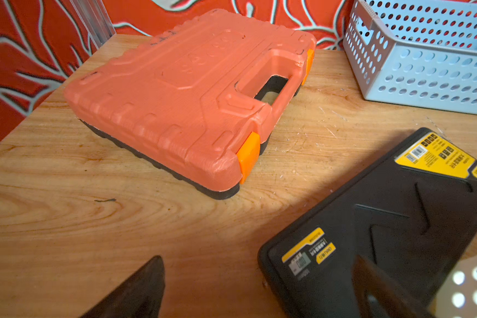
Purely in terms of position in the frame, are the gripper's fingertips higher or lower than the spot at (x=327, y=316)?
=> In the frame, the gripper's fingertips appear higher than the spot at (x=327, y=316).
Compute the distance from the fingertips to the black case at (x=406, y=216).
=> The gap is 5.4 in.
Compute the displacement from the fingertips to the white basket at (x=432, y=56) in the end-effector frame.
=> The white basket at (x=432, y=56) is 8.4 in to the right, 3.6 in up and 7.4 in forward.
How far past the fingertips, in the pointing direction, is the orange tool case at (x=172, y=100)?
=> About 4.2 in, forward only.
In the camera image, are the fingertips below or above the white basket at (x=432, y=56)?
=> In the camera image, the fingertips are below the white basket at (x=432, y=56).
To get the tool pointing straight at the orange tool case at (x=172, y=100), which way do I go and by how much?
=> 3.0 in to the left and 2.3 in up should do it.
